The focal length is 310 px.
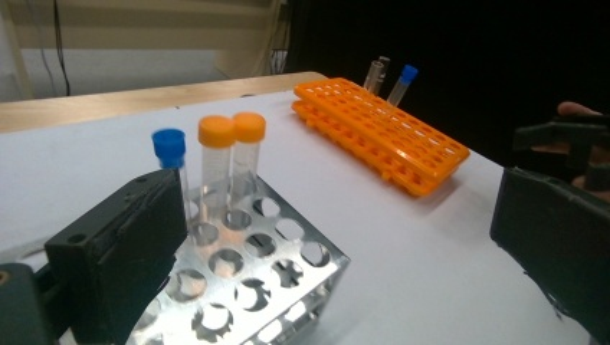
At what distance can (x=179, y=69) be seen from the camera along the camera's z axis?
2.036 metres

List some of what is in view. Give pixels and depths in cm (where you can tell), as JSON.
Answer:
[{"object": "blue-capped tube", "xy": [171, 161]}, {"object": "metal rack", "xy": [252, 275], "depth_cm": 16.5}, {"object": "orange-capped tubes", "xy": [216, 161], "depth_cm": 17.9}]

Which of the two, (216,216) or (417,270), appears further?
(417,270)

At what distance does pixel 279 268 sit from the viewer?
17.3 centimetres

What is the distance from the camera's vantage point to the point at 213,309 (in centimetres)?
14.7

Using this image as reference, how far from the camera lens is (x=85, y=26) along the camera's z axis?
1.246m

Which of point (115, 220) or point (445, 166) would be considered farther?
point (445, 166)

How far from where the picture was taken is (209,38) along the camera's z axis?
160.7 centimetres

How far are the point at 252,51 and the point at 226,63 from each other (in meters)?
0.348

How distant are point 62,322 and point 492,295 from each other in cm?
33.9

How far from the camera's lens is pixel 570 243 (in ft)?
0.227

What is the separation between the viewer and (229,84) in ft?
1.884

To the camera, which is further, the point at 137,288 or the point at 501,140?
the point at 501,140

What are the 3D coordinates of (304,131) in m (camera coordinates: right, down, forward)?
(-0.001, -0.060, 0.456)

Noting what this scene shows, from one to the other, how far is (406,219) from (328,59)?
126.3 cm

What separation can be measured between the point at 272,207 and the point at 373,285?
120 mm

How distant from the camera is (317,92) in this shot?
18.25 inches

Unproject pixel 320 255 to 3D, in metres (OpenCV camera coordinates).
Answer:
(0.010, 0.052, 0.198)
